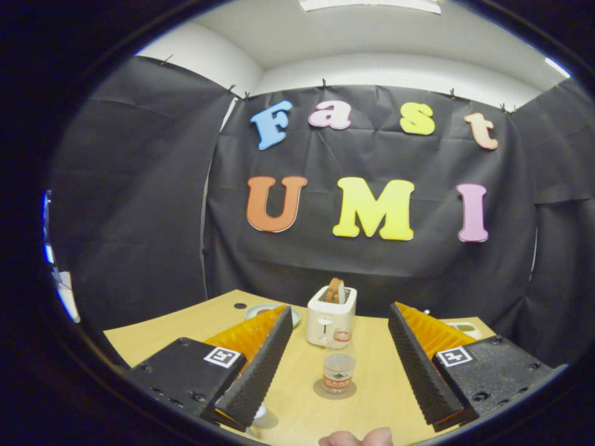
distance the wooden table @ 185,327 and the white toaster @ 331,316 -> 0.513 meters
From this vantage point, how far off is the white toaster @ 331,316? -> 0.483 meters
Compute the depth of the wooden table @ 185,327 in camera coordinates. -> 0.534 meters
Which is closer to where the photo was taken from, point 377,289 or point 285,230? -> Point 377,289
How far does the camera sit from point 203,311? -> 0.688 meters
